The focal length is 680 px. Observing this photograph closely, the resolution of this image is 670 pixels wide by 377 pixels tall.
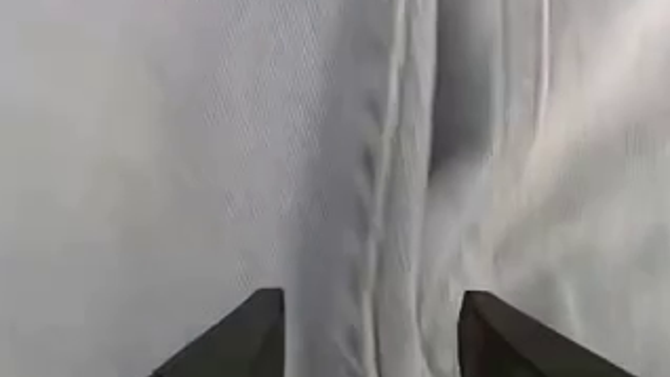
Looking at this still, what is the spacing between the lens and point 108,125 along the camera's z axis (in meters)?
0.16

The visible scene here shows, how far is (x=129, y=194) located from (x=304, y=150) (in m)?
0.04

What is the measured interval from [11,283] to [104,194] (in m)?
0.03

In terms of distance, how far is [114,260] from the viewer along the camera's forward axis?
16.2cm

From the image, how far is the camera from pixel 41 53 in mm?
164

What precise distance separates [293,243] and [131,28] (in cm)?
6.5

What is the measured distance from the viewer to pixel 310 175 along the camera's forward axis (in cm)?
16.0

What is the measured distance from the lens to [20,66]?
163 mm

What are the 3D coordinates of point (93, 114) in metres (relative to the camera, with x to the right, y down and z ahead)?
(-0.059, -0.018, 0.164)

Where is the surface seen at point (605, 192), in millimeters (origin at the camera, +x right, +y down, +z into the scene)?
(63, 1, 163)

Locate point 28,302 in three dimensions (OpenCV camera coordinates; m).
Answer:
(-0.075, 0.028, 0.160)

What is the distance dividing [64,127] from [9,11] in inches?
1.25

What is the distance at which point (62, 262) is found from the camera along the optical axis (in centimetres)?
16.2

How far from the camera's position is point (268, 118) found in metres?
0.16

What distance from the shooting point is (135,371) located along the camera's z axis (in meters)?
0.16

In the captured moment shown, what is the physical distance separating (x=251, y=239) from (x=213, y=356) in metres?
0.08

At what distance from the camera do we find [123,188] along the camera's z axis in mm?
163

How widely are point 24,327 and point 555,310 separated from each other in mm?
127
